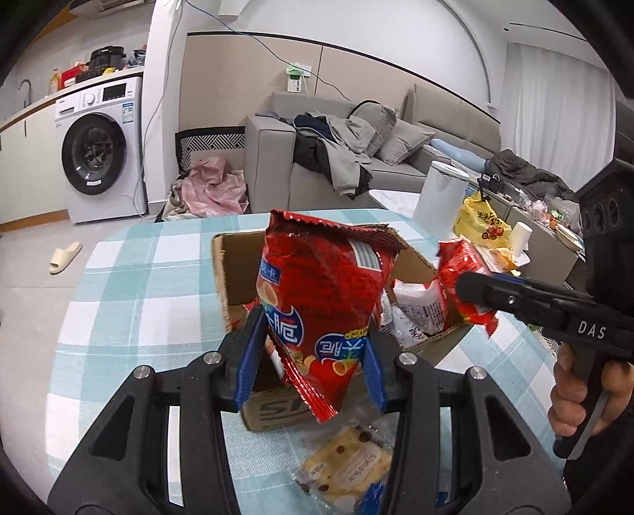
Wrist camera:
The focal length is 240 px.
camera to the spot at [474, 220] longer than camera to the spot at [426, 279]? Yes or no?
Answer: yes
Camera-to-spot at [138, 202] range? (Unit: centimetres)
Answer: 117.6 cm
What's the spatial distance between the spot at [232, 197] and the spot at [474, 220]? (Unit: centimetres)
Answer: 128.6 cm
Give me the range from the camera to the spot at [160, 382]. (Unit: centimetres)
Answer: 6.3 cm
